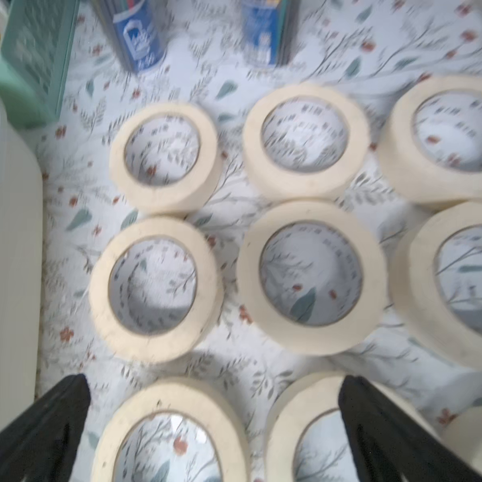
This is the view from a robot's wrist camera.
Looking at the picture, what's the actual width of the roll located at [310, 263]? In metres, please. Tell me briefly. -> The estimated width of the roll located at [310, 263] is 0.116 m.
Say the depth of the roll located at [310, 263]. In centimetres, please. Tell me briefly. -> The depth of the roll located at [310, 263] is 25.7 cm.
